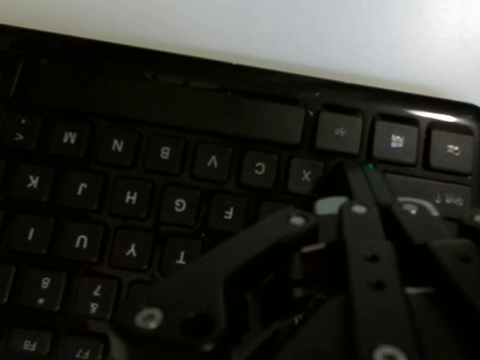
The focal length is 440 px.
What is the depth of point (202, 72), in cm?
18.6
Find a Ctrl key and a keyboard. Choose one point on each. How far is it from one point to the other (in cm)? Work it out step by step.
Ctrl key: at (451, 149), depth: about 18.2 cm
Keyboard: at (166, 107), depth: about 17.9 cm
Gap across the image: about 11.8 cm
Depth gap = 18.2 - 17.9 = 0.3 cm
Straight-line distance = sqrt(gap across the image^2 + depth gap^2) = sqrt(11.8^2 + 0.3^2) = 11.8 cm
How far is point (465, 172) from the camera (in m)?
0.180
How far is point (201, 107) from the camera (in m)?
0.180
